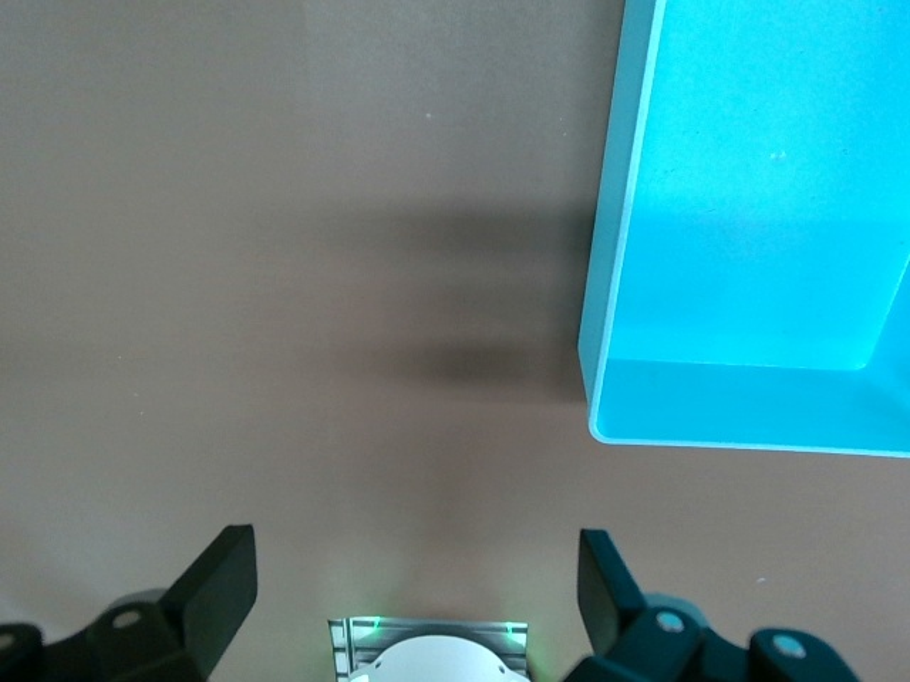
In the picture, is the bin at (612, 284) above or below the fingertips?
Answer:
above
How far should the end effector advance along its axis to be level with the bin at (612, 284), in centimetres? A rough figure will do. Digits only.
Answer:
14
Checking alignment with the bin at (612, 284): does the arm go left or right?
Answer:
right
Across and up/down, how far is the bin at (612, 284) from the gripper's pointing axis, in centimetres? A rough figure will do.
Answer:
9 to the right, then 8 up
